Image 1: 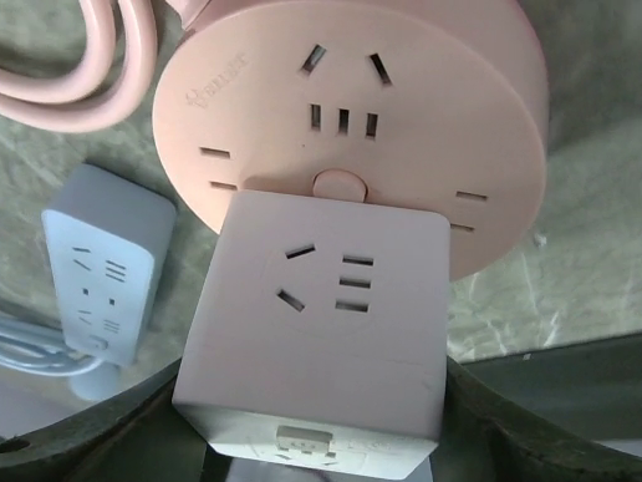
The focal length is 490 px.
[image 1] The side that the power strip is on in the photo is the left.
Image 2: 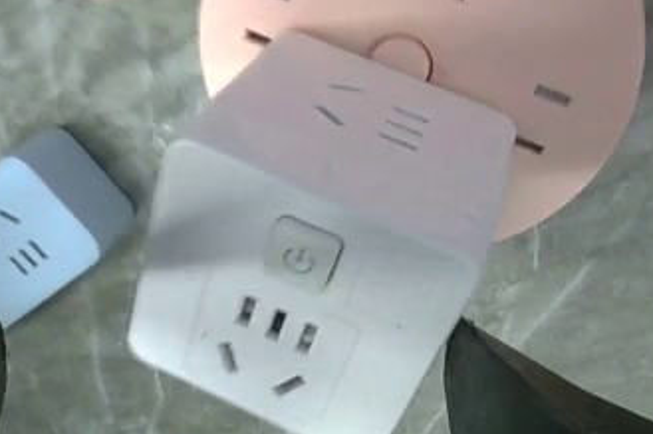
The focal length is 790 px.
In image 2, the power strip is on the left.
